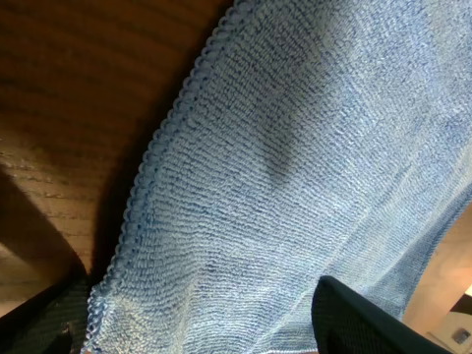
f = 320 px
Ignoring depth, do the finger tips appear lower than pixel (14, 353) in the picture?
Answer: No.
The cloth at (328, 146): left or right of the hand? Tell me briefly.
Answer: Going by the photo, right.
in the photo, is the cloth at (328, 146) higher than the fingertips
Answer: Yes.
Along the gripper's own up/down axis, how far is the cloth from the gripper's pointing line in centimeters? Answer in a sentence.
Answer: Nudge it 3 cm up.
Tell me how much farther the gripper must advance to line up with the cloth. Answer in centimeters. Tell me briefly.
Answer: Roughly 5 cm.
